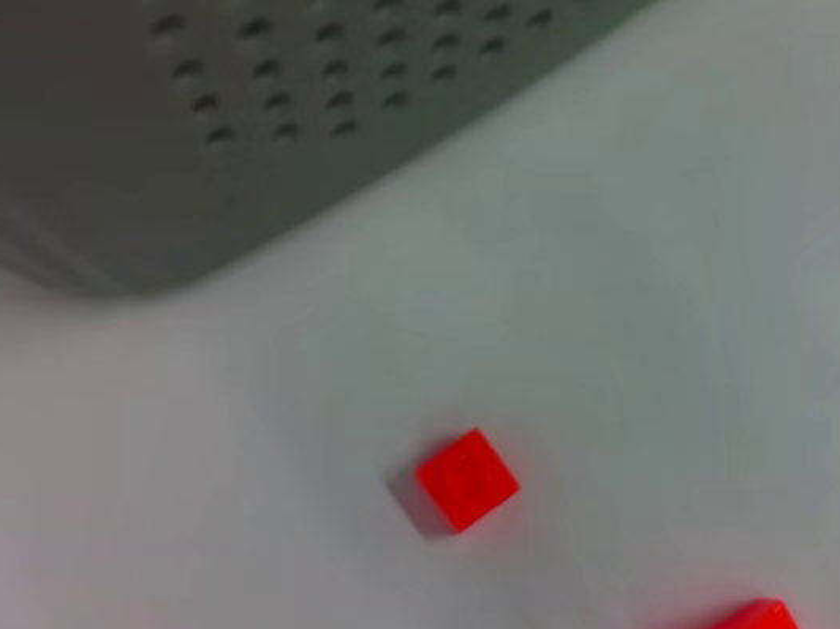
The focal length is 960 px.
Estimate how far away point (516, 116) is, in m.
0.210
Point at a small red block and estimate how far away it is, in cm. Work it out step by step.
Location: (467, 478)
Opposite edges: (436, 502), (499, 457)
Size in pixels = √((499 - 436)² + (502 - 457)²) = 77 px
True size ≈ 1.5 cm
Distance from the camera = focal length · true size / size in pixels = 960 · 1.5 / 77 = 18.7 cm
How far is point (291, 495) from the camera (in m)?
0.191
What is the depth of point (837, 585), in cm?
19.8
